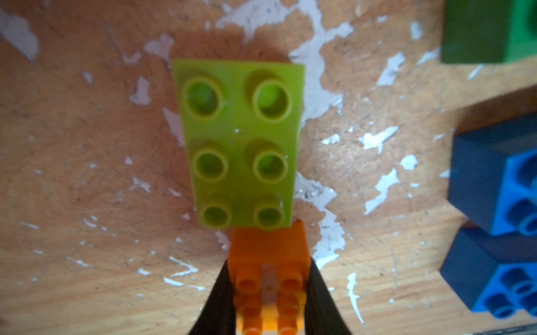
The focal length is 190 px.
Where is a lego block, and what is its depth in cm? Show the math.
Position in the image: (493, 179)
Edge pixels: (492, 125), (492, 234)
Span in the image = 234 - 125 = 109 px
Real span ≈ 3.7 cm
Depth = focal length · real span / span in the image = 190 · 3.7 / 109 = 6.4 cm
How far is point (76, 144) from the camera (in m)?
0.070
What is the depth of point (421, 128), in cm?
7.1
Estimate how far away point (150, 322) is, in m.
0.119
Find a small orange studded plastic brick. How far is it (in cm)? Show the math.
Position in the image: (269, 260)
Edge pixels: (233, 285), (308, 276)
Span in the image = √((308 - 233)² + (285 - 276)²) = 76 px
Real span ≈ 2.9 cm
Depth = focal length · real span / span in the image = 190 · 2.9 / 76 = 7.2 cm
